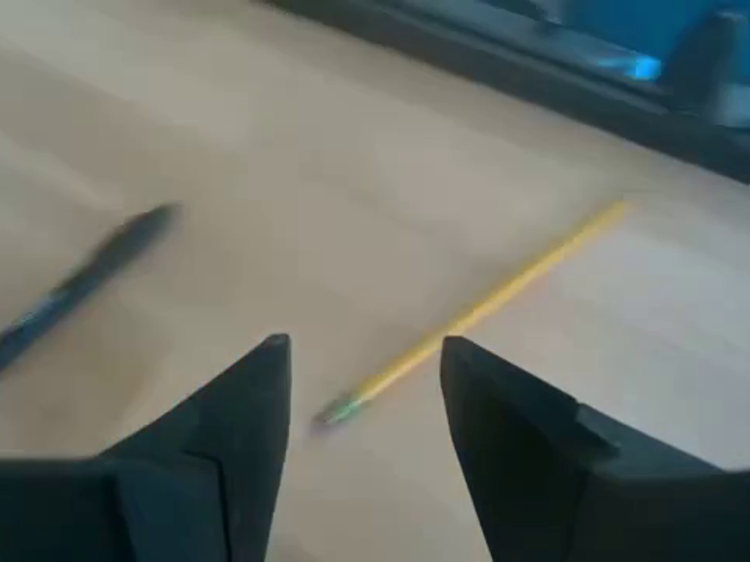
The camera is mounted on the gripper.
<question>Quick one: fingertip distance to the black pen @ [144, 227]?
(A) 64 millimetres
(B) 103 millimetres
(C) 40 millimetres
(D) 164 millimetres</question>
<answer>D</answer>
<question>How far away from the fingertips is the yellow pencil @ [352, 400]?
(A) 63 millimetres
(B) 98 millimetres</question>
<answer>B</answer>
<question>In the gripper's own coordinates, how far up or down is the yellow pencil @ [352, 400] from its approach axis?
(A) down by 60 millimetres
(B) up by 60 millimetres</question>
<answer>A</answer>
